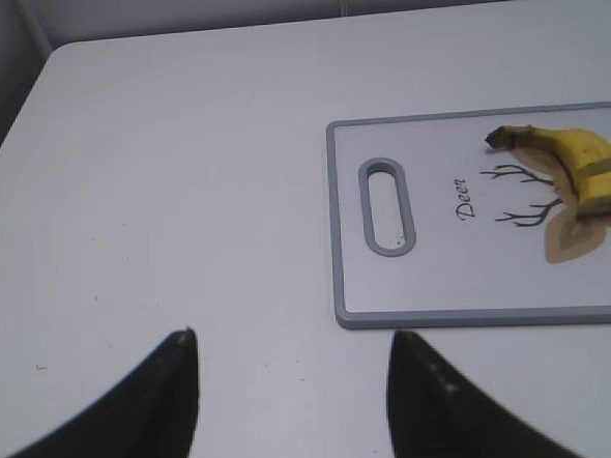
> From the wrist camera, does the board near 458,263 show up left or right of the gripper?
Right.
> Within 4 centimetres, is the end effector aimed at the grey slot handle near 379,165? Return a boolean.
False
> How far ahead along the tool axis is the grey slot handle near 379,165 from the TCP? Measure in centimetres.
35.6 centimetres.
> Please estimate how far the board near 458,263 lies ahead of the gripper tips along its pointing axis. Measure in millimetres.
255 millimetres.
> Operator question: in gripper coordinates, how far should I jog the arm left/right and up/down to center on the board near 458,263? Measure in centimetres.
Right: 13.0 centimetres, down: 8.6 centimetres.
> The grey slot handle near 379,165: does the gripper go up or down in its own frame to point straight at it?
Down.
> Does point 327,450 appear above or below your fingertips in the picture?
Below.
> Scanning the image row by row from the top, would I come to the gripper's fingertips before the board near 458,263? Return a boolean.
False.
